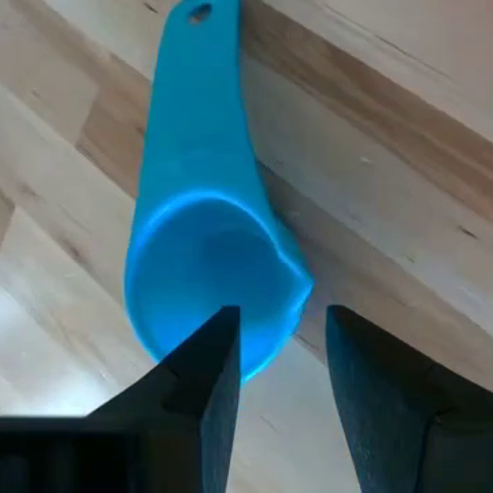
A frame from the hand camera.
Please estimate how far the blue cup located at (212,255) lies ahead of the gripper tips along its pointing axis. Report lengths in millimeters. 32
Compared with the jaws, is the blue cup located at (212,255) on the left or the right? left
